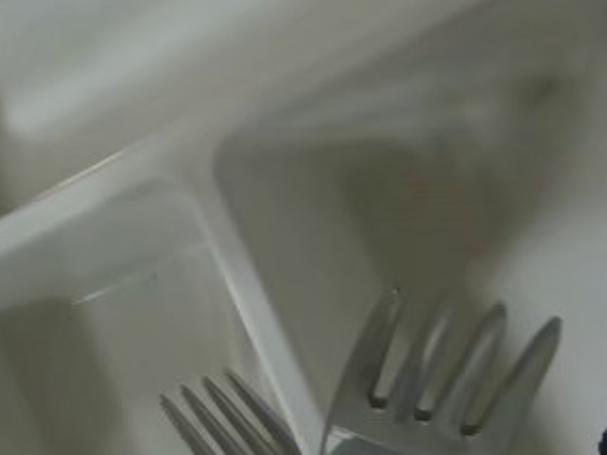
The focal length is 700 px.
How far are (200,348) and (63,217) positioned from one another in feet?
0.19

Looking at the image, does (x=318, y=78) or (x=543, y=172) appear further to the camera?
(x=543, y=172)

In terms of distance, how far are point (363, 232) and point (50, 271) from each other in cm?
7.4

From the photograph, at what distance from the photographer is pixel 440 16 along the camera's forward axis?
117mm

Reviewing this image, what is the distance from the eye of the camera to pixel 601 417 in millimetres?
158

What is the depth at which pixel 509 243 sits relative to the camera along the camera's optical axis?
0.523ft

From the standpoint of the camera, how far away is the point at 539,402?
16.1cm

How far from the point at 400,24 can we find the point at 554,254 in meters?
0.07

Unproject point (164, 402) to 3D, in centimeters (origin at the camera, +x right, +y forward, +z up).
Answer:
(-3.6, 17.9, -4.5)

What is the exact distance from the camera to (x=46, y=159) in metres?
0.19

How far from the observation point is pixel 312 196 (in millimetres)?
151

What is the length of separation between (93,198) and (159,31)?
2.55 inches

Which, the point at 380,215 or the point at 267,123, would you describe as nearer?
the point at 267,123

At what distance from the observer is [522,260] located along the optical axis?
15.9cm

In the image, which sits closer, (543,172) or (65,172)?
(543,172)

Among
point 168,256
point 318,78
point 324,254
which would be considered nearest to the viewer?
point 318,78

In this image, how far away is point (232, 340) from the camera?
6.90 inches

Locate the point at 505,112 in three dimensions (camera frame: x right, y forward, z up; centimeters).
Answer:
(4.4, 15.7, 2.6)

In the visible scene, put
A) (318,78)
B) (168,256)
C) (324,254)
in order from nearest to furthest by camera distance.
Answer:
(318,78) → (324,254) → (168,256)

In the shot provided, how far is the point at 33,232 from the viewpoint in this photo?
0.14 m

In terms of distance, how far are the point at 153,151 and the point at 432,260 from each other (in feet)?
0.23

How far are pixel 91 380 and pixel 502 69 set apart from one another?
0.420ft

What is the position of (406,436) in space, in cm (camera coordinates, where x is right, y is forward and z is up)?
(1.5, 10.4, -3.1)
